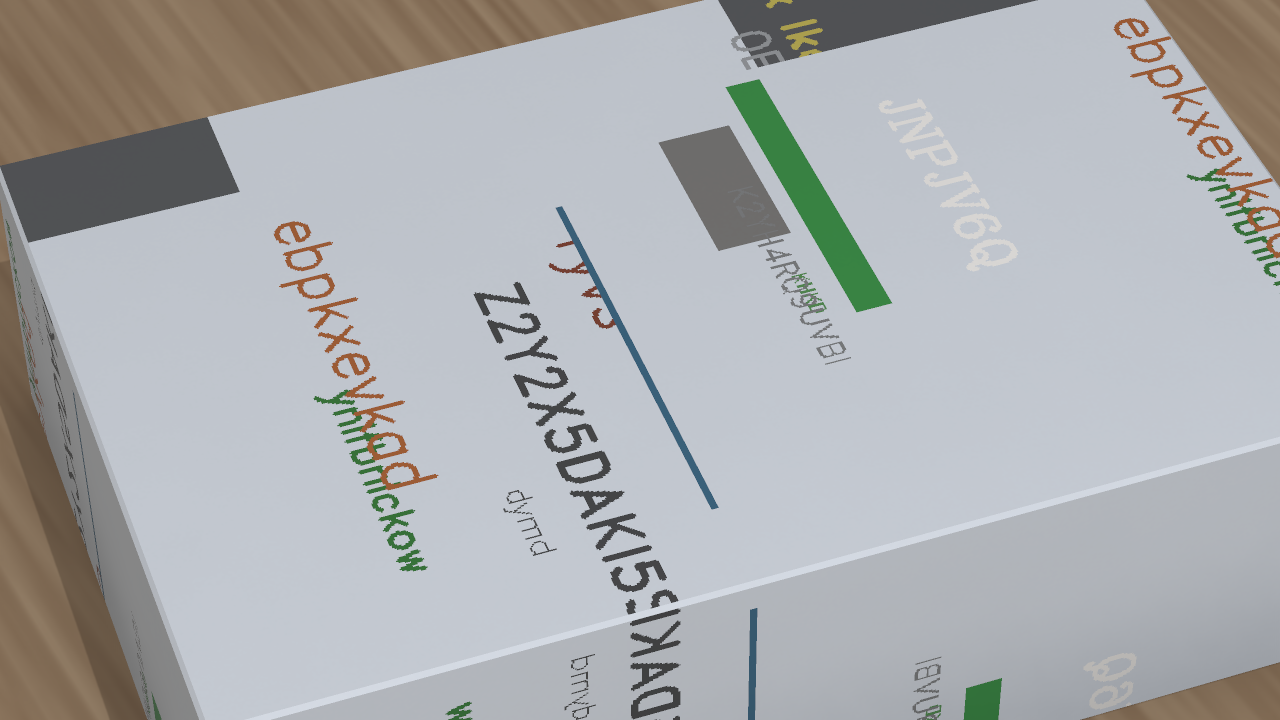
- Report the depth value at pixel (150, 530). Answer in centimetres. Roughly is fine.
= 67
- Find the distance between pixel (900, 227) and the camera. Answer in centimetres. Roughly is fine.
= 73
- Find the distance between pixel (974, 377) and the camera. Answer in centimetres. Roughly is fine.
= 70
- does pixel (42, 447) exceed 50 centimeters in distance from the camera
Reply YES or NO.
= YES.
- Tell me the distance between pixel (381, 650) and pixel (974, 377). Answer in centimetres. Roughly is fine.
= 12
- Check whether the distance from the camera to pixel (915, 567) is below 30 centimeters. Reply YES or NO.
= NO.
